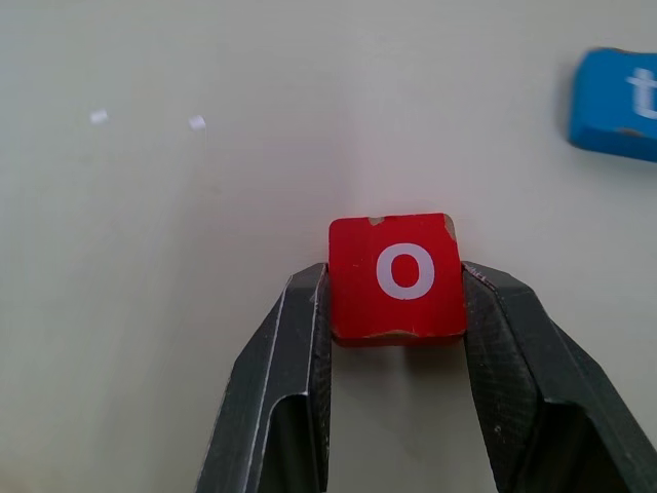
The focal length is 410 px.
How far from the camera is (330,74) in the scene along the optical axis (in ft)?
0.43

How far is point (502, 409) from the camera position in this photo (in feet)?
0.23

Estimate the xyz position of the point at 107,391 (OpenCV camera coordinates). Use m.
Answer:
(-0.055, 0.037, 0.102)

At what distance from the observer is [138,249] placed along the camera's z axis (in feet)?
0.38

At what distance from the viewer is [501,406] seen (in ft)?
0.23

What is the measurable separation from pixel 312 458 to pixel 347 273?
0.04 m

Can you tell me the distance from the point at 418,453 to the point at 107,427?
0.247 ft

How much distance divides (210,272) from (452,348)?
6.7cm

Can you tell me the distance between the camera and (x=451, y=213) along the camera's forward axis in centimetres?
11.1

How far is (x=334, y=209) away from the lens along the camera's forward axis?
0.374 feet

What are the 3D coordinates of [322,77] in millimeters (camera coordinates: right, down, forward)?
(0, -54, 131)

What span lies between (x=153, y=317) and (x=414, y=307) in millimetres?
68

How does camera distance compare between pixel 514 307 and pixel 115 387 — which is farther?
pixel 115 387

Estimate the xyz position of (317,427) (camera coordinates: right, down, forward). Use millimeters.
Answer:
(-1, 29, 65)

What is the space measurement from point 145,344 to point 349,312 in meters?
0.06

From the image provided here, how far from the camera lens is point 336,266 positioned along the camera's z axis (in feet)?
0.33

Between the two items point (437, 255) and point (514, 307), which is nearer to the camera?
point (514, 307)

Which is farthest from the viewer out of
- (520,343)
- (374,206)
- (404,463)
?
(374,206)

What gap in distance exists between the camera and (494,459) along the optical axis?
73mm

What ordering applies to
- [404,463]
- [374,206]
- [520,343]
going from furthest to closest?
[374,206] → [404,463] → [520,343]

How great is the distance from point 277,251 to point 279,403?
56 millimetres

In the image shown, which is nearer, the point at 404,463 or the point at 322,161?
the point at 404,463

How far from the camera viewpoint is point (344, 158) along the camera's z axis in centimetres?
12.0
